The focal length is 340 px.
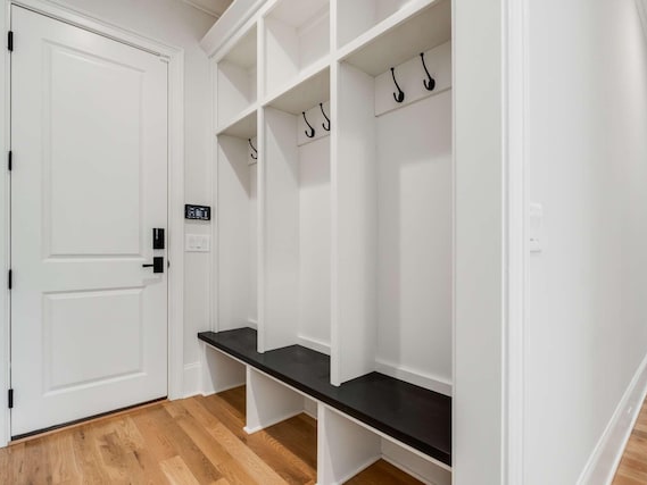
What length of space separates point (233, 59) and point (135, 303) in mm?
1863

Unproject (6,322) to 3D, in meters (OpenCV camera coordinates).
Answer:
(-1.68, 0.42, 1.78)

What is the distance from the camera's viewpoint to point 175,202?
2.35 m

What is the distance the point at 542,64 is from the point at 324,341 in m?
1.59

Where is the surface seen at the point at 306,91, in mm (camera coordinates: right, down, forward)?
(-92, -805, 1813)

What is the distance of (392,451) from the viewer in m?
1.64

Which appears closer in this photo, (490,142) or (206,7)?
(490,142)

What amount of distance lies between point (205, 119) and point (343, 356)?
199cm

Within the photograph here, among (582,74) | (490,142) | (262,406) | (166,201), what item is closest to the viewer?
(490,142)

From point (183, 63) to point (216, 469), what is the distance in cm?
252

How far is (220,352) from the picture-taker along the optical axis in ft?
8.15

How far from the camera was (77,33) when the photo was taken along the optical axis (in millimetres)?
2022

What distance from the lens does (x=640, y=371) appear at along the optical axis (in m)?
2.34

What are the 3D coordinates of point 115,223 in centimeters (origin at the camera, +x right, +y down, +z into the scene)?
(-130, -12, 212)

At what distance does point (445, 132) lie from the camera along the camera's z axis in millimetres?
1433

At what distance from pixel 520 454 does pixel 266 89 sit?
199 cm

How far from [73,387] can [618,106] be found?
343 centimetres

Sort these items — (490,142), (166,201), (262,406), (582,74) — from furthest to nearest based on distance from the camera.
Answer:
(166,201) > (262,406) > (582,74) > (490,142)

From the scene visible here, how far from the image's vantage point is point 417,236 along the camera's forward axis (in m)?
1.53

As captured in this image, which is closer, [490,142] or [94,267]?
[490,142]

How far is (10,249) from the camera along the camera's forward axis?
1.81 meters

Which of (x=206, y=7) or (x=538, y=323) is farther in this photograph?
(x=206, y=7)

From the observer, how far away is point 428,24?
4.21ft
